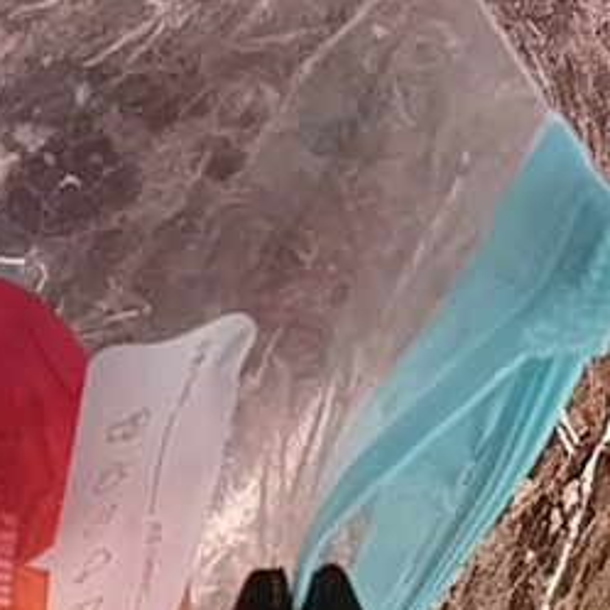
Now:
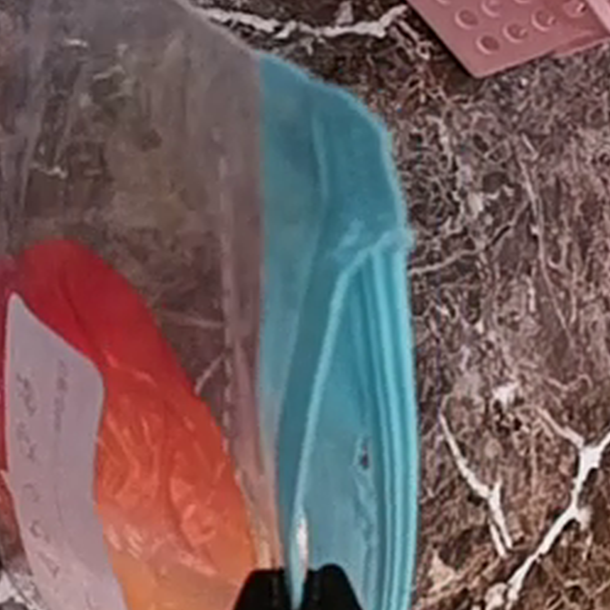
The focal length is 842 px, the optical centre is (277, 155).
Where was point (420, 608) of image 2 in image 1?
[505, 525]
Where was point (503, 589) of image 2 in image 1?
[577, 485]
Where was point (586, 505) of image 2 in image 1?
out of view
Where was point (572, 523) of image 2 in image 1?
out of view
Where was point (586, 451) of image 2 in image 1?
out of view
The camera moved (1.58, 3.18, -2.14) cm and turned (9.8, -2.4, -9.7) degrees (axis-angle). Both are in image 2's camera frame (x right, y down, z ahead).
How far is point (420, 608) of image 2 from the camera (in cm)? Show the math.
Same point in image 1: (505, 525)
Lens distortion: too large to triangulate
Depth ~ 27.7 cm
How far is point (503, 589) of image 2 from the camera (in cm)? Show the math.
Same point in image 1: (577, 485)
Lens distortion: too large to triangulate
Depth ~ 30.2 cm
